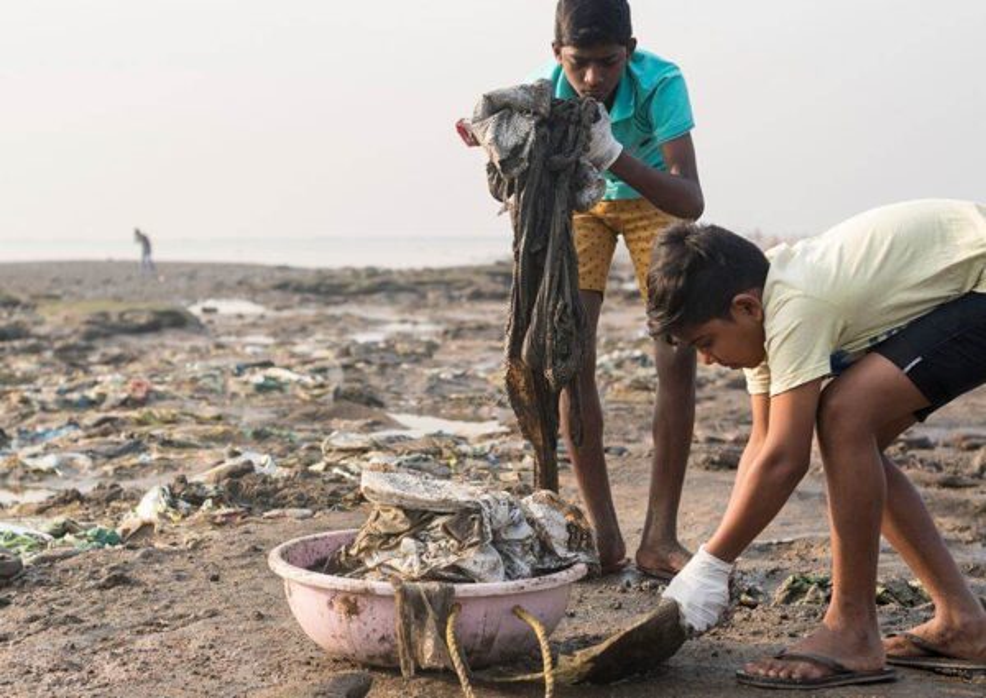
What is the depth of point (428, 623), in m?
3.27
